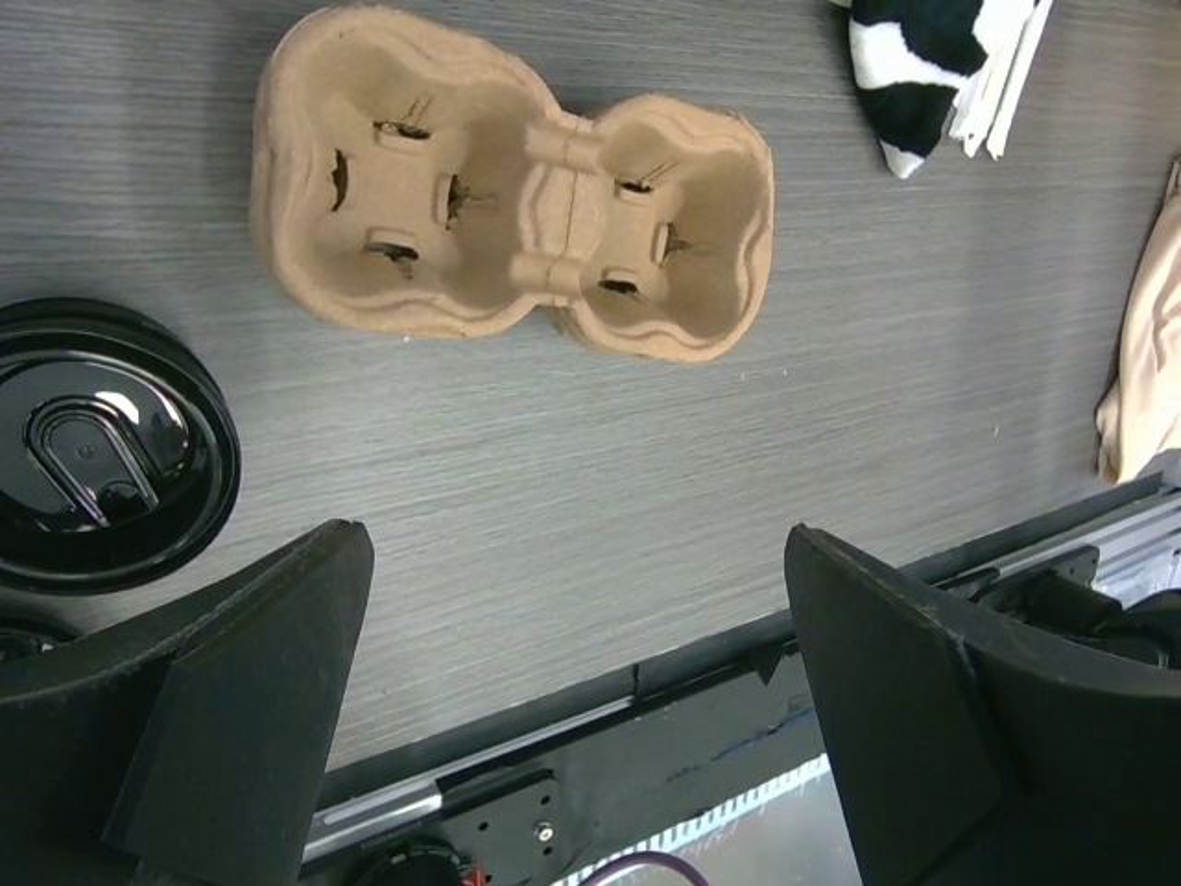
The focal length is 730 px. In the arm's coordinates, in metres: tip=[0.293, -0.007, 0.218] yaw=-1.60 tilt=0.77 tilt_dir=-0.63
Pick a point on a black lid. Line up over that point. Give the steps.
Black lid: pixel (120, 460)
Going straight down, the gripper lands at: (357, 379)
Offset right in the picture ≈ -0.089 m
Offset up in the picture ≈ -0.010 m
Picture right, in the arm's axes = (cos(yaw), sin(yaw)) = (cos(-1.60), sin(-1.60)) = (-0.029, -1.000)
Picture up, in the arm's axes = (-sin(yaw), cos(yaw)) = (1.000, -0.029)
Move = offset right × picture right + offset up × picture up = -0.089 × (-0.029, -1.000) + (-0.010) × (1.000, -0.029) = (-0.007, 0.089) m
Target = tip + move = (0.293, -0.007) + (-0.007, 0.089) = (0.286, 0.082) m
Distance to move = √((-0.007)² + 0.089²) = 0.089 m
Already lined up (within 0.02 m)? 0.089 ≥ 0.02, so no
